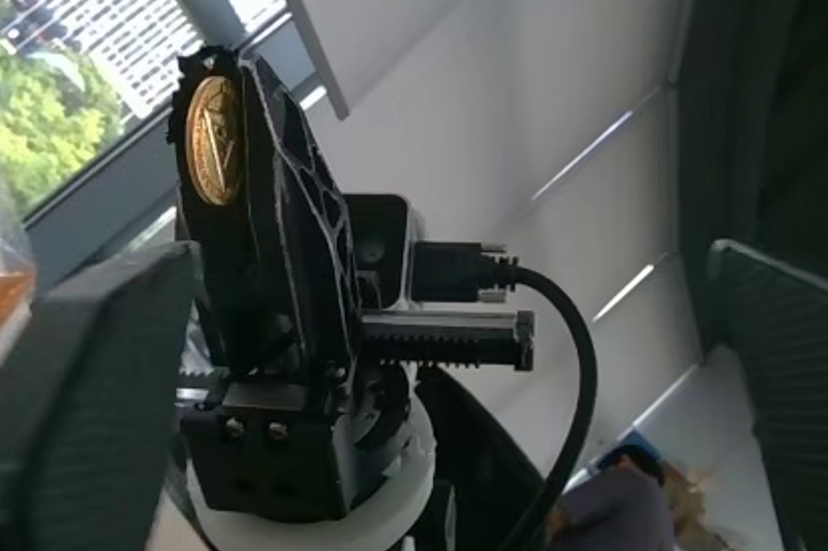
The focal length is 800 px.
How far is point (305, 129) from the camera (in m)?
0.184
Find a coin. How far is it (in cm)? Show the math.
Pixel: (213, 137)
Edges: (213, 77), (213, 203)
Apparent span = 203 - 77 = 126 px
Real span: about 2.5 cm
Depth = focal length * real span / apparent span = 800 * 2.5 / 126 = 15.9 cm
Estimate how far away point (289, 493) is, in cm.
19.8
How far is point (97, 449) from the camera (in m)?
0.072
